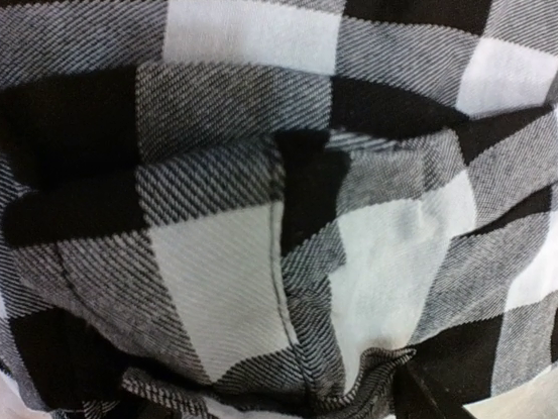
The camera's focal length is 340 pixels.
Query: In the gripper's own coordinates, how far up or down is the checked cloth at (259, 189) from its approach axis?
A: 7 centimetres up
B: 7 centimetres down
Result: A: 7 centimetres up
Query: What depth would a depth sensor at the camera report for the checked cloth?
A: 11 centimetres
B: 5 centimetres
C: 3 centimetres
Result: B: 5 centimetres
